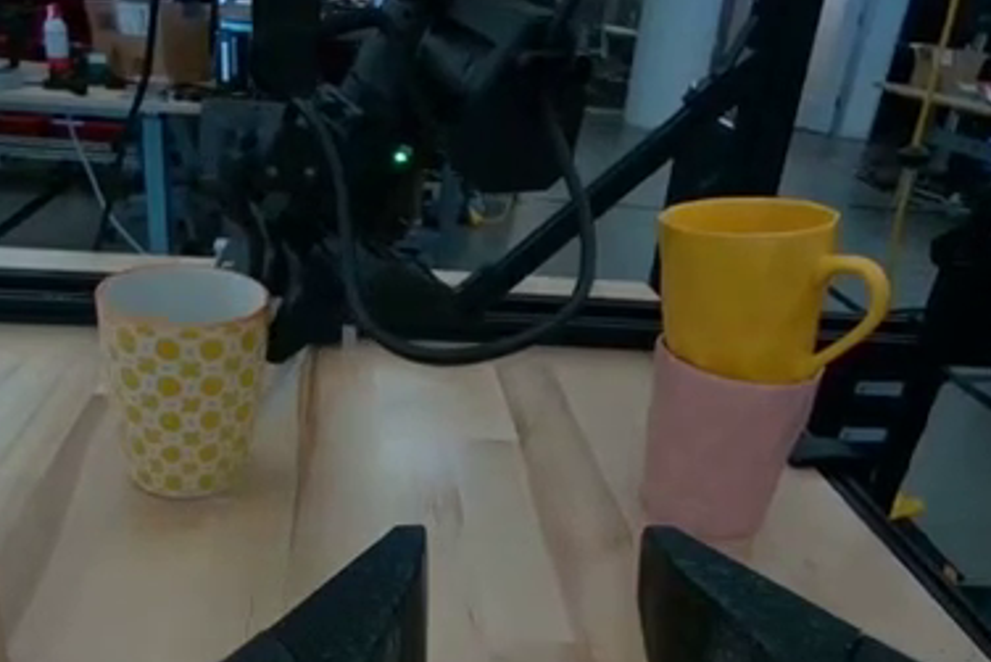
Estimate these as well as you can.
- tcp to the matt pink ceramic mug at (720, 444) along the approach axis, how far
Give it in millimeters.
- 325 millimeters forward.
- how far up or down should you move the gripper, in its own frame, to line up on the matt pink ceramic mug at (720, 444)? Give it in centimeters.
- The gripper should go 10.8 centimeters down.
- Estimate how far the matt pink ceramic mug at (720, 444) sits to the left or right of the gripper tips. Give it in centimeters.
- I'd say 12.1 centimeters right.
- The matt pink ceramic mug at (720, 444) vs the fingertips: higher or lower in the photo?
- The matt pink ceramic mug at (720, 444) is higher in the photo.
